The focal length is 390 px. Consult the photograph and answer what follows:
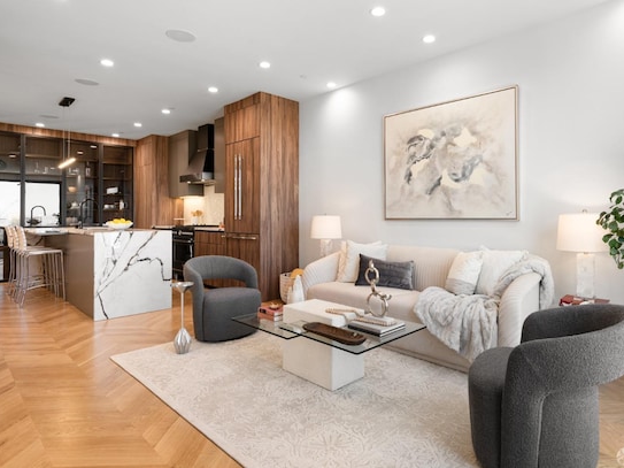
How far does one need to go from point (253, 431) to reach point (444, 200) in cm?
293

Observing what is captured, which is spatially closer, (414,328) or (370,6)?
(414,328)

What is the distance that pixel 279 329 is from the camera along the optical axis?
8.84 feet

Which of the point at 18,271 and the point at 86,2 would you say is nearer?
the point at 86,2

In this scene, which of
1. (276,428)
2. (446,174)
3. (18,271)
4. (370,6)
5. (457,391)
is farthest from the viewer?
(18,271)

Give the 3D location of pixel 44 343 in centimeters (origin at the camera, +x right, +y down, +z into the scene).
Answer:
(-244, 100, 370)

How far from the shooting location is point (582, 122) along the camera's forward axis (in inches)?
125

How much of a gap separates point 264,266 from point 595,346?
4.26 metres

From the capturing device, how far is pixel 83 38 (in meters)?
3.82

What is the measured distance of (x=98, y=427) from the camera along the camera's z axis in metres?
2.23

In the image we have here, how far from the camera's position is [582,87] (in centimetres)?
319

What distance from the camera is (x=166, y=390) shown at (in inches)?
105

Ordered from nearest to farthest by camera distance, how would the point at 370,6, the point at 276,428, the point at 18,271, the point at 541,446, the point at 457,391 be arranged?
the point at 541,446
the point at 276,428
the point at 457,391
the point at 370,6
the point at 18,271

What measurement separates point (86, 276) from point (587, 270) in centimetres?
512

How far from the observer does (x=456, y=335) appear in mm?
2806

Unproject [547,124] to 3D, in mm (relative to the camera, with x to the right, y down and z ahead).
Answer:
(2070, -958, 3382)

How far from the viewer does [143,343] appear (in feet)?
12.2

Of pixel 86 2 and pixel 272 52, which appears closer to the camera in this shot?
pixel 86 2

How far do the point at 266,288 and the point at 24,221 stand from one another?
518 centimetres

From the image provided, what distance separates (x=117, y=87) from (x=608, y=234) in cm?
565

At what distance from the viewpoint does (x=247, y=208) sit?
217 inches

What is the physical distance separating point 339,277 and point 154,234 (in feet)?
7.85

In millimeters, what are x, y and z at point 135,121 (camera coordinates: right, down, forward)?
(-3128, -1998, 7111)
